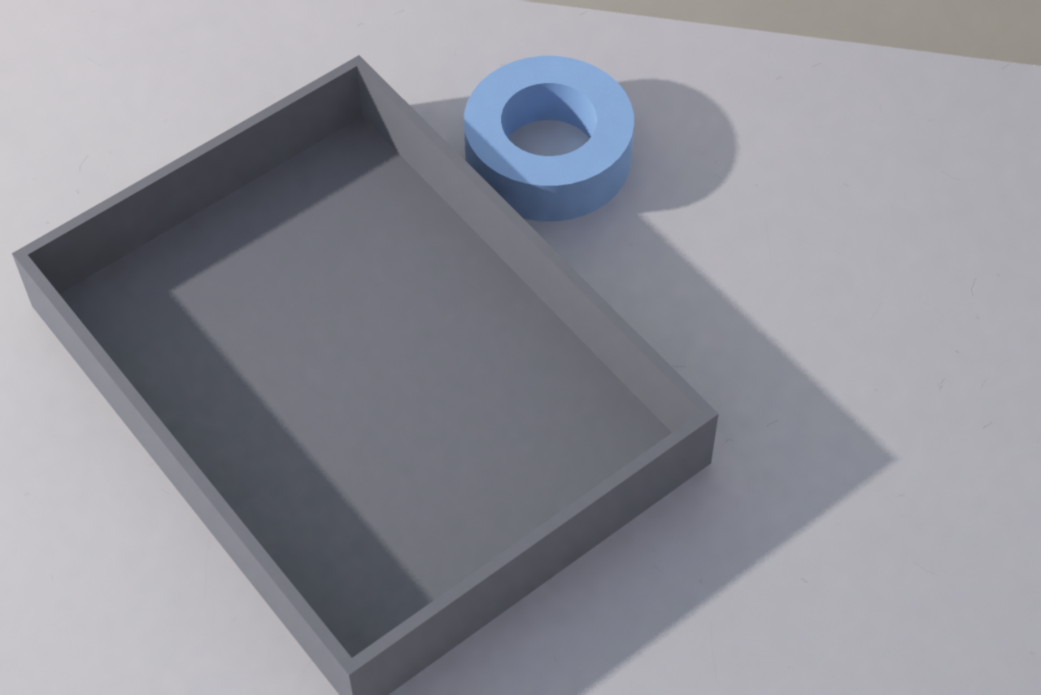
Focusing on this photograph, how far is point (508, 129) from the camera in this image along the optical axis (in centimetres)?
65.0

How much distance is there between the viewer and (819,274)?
0.619 metres

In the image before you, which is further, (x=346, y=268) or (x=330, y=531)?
(x=346, y=268)

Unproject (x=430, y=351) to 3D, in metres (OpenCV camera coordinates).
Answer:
(-0.028, 0.001, 0.600)

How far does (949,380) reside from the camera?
0.596 m

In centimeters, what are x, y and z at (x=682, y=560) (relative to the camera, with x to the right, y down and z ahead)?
(4.8, 6.3, 56.2)

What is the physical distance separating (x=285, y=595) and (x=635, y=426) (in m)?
0.125

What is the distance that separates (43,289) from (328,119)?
118 millimetres

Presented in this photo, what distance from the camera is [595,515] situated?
0.548 m

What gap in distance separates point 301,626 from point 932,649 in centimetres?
18.0

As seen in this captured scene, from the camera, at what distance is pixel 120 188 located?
0.641m

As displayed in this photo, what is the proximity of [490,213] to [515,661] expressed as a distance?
14.7cm

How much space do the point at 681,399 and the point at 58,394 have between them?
0.642 feet

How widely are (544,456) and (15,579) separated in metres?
0.161

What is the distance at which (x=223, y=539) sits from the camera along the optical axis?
0.557 m

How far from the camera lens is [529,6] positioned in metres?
0.687

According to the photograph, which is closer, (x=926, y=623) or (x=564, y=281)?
(x=926, y=623)

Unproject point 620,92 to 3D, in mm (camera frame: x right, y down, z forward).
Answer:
(34, -86, 639)

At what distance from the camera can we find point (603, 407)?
0.588 meters

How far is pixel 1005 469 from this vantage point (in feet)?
1.897
